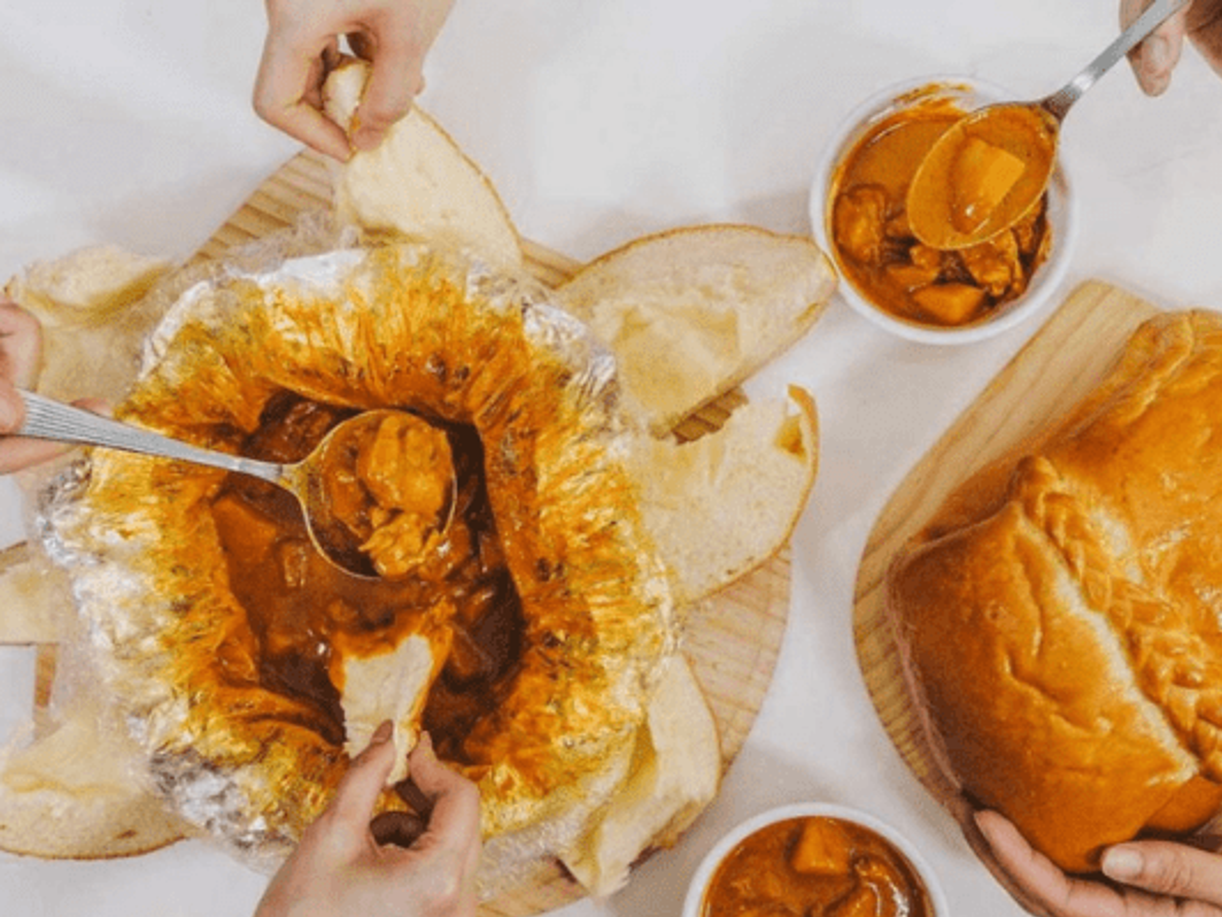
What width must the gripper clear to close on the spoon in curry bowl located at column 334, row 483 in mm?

46 mm

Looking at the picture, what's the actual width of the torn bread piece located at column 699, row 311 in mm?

69 mm

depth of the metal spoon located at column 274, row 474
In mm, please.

758 mm

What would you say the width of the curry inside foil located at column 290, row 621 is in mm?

248 mm

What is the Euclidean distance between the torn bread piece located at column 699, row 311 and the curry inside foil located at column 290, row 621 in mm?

209 mm

